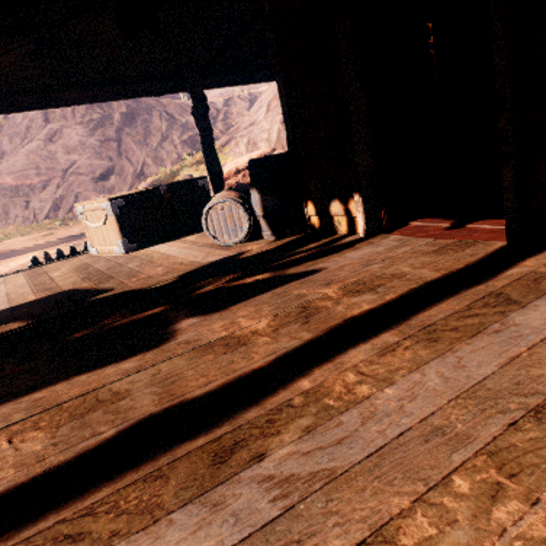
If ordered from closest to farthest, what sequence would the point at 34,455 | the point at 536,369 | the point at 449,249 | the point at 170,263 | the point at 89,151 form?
the point at 536,369 < the point at 34,455 < the point at 449,249 < the point at 170,263 < the point at 89,151

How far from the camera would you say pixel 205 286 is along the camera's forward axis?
4221 millimetres

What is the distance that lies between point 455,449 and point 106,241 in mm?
6717

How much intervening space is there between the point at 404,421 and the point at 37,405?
1.93 metres

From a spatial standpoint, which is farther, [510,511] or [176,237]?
[176,237]

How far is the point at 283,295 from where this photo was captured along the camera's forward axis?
11.5 ft

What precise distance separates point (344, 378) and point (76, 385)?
1.58m

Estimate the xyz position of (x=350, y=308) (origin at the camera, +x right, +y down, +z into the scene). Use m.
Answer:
(0.49, 0.23, 2.92)

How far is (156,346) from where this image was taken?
304cm

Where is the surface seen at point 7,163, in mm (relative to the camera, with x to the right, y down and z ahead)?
(-20297, -8356, 36477)

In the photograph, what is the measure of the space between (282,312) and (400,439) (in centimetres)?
156

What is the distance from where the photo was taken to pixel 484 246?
3606mm

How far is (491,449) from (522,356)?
2.20ft

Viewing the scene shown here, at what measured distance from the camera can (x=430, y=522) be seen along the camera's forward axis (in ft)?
4.09

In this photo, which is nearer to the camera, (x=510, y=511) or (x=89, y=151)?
(x=510, y=511)

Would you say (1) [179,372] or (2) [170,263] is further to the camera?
(2) [170,263]

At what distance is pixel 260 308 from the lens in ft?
10.9

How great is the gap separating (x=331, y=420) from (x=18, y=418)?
164 cm

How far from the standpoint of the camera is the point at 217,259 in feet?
17.5

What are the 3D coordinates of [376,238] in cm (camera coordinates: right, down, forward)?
(104, -33, 461)

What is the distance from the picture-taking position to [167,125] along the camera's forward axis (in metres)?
40.7

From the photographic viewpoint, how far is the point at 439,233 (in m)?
4.42

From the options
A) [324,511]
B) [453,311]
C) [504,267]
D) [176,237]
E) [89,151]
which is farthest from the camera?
[89,151]
